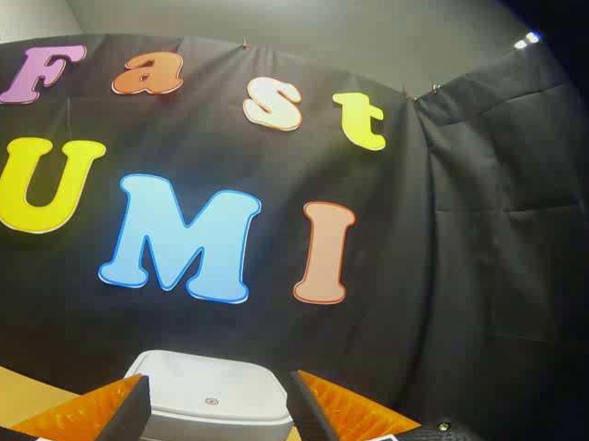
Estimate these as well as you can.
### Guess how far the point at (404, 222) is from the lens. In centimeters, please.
88.1 centimeters

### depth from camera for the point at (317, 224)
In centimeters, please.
77.7 centimeters

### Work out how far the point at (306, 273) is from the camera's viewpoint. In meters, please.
0.736 meters

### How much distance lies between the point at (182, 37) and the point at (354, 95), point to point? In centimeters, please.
63.7 centimeters

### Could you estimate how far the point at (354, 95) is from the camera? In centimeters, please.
96.1 centimeters

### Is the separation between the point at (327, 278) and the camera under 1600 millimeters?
Yes

